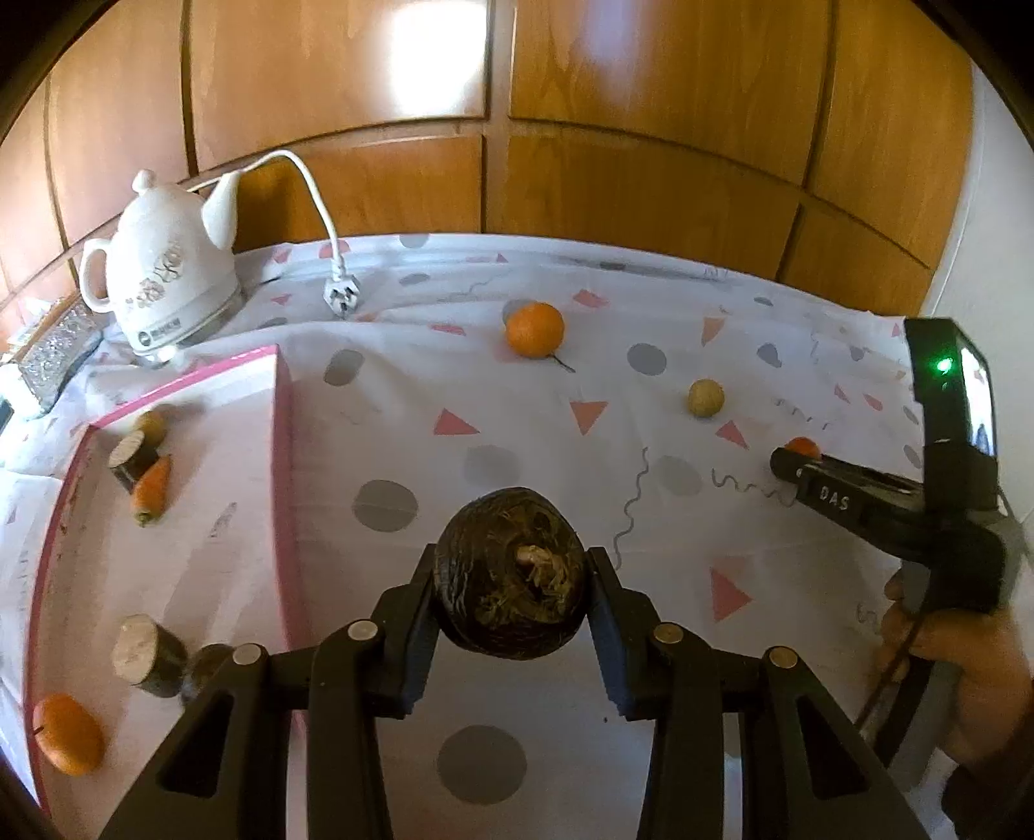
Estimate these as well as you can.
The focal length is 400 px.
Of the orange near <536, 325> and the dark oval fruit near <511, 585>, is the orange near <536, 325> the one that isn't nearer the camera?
yes
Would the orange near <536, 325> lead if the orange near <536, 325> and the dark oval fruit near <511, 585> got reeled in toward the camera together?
no
